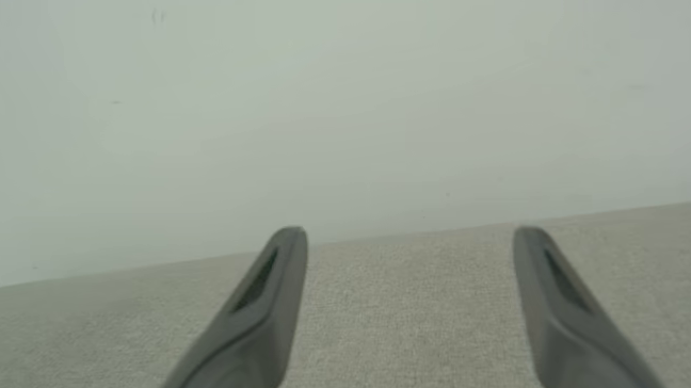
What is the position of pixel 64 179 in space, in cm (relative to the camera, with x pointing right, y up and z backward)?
(-40.7, 2.1, -79.8)

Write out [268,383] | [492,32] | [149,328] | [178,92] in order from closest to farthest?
[268,383], [149,328], [492,32], [178,92]

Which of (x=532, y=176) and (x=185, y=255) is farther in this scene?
(x=185, y=255)

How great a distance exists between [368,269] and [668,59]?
16.31 inches

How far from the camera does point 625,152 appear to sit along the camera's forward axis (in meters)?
0.593

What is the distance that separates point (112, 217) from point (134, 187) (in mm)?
71

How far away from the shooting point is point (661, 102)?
0.562 metres

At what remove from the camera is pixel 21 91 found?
75.7 centimetres

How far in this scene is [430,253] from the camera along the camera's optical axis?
1.490 ft

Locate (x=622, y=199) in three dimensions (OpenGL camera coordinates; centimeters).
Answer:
(34.6, -0.6, -61.5)

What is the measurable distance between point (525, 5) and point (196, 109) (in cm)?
42.8

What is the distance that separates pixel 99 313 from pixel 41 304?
0.113 m

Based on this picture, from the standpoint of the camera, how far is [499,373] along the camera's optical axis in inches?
11.36

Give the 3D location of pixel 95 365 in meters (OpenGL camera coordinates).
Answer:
(-0.189, -0.130, -0.406)

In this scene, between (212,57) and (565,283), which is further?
(212,57)

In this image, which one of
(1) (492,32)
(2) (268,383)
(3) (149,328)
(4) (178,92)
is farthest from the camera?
(4) (178,92)

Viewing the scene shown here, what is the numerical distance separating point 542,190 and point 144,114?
0.533 m

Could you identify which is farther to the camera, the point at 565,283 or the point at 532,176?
the point at 532,176

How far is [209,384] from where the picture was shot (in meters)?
0.075

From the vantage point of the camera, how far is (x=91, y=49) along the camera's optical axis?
70.8 cm

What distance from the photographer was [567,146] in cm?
60.7

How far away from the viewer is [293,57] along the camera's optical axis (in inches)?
25.49

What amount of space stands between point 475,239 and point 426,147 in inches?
8.41
